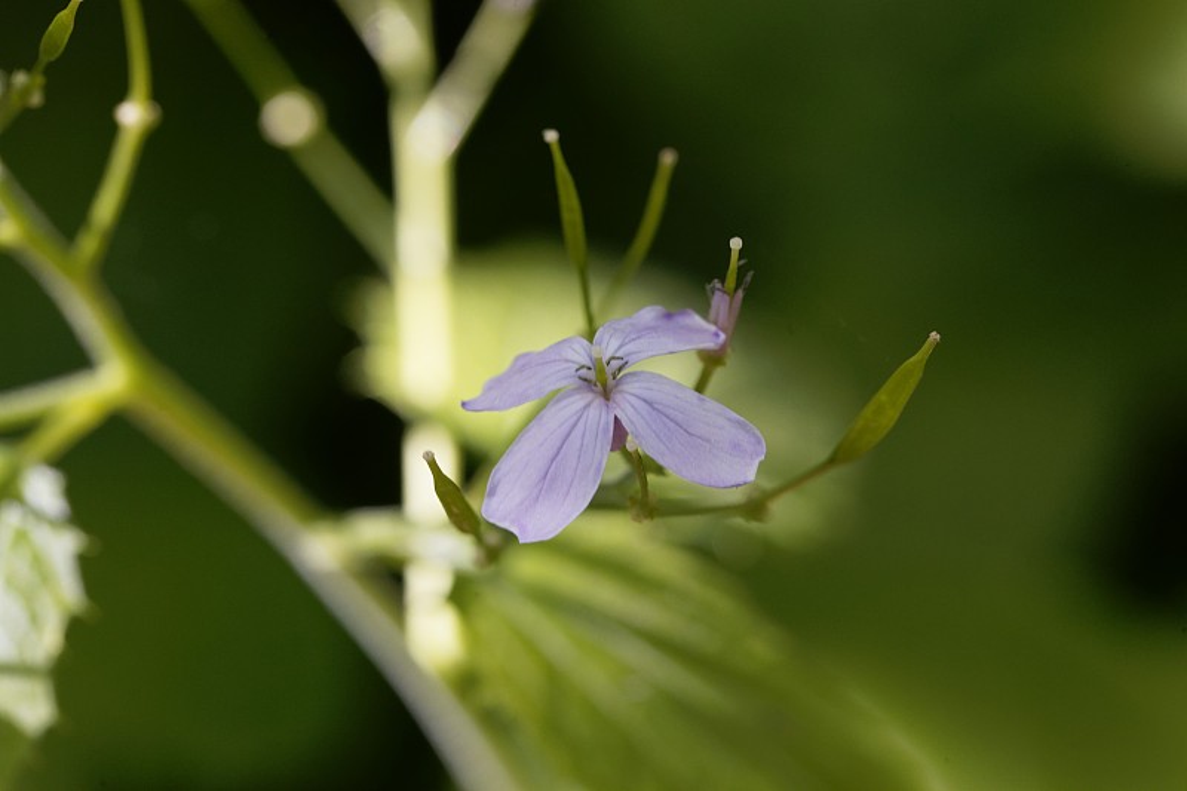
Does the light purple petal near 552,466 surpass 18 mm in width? No
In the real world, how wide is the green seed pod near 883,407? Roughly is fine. 3 mm
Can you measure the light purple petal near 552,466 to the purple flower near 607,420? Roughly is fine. 9 mm
